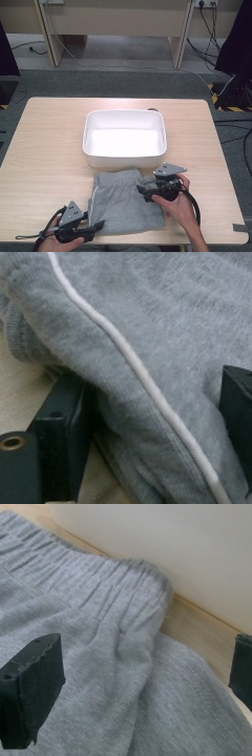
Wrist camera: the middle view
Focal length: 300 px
more distant: the bunched cloth at pixel (x=171, y=292) or the spot at (x=164, y=369): the bunched cloth at pixel (x=171, y=292)
farther of the spot at (x=30, y=442) and the spot at (x=88, y=493): the spot at (x=88, y=493)
the spot at (x=150, y=290) camera distance: 13.2 centimeters
camera-to-spot at (x=211, y=436) distance: 8.1 centimeters
estimated 3D distance, the spot at (x=160, y=390) to the bunched cloth at pixel (x=171, y=292): 7.9 centimeters
measured depth of the spot at (x=18, y=315): 8.5 centimeters
